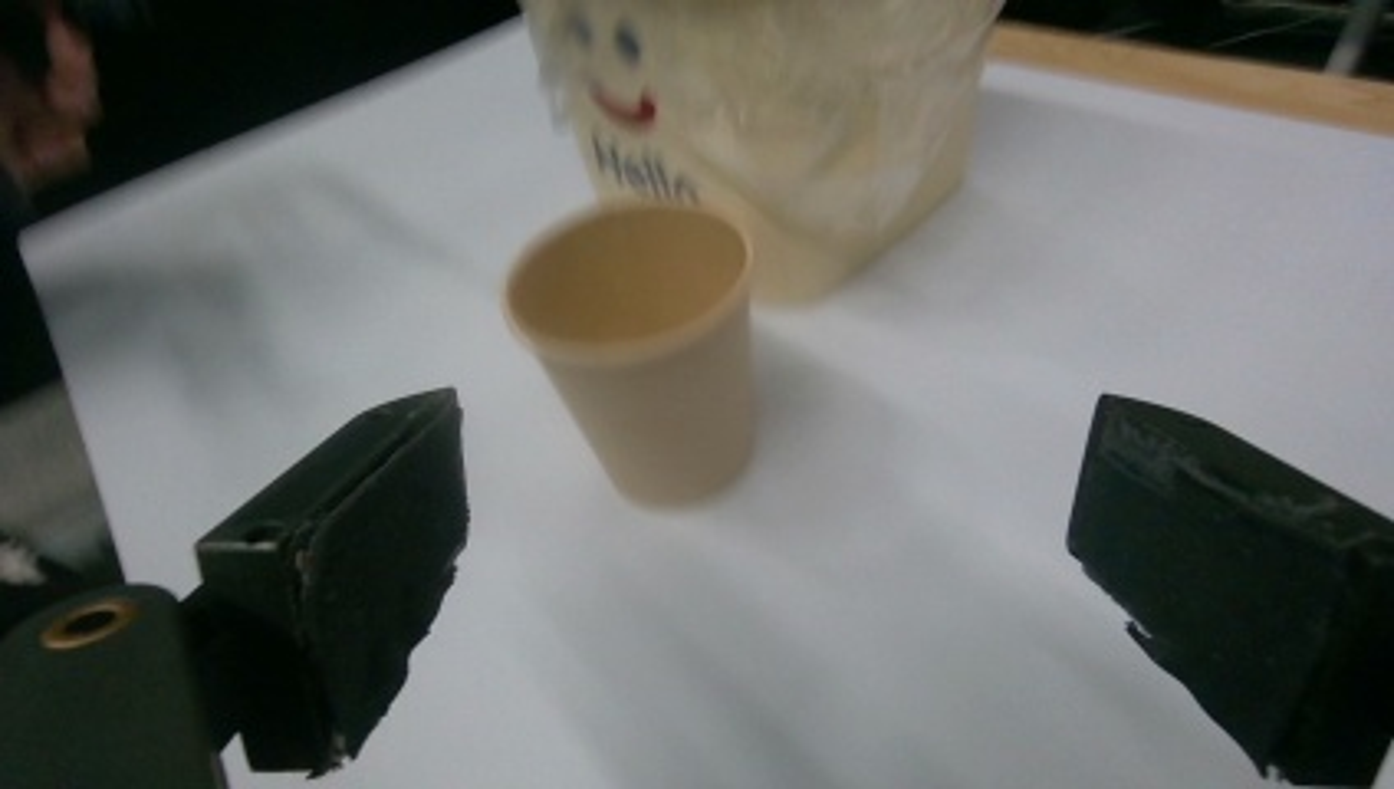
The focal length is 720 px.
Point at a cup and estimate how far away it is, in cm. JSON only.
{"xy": [639, 369], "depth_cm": 18.2}
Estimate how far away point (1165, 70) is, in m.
0.428
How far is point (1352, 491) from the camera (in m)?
0.206
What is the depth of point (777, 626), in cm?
20.8
